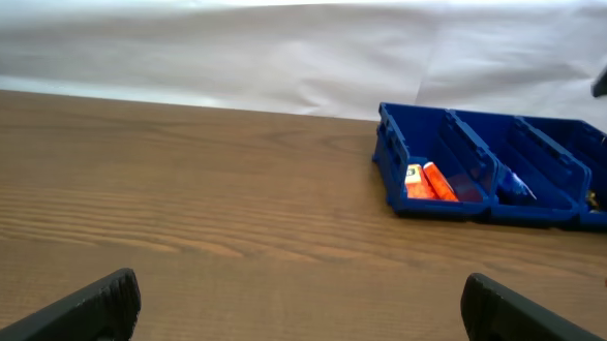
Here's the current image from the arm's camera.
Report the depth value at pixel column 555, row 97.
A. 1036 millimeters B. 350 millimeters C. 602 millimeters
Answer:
C
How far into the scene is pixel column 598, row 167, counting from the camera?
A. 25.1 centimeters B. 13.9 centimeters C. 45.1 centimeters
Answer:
C
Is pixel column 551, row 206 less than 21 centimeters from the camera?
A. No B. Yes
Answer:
A
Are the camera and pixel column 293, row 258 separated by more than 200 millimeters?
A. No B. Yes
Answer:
B
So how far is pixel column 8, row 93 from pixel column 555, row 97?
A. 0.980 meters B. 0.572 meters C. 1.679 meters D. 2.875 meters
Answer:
A
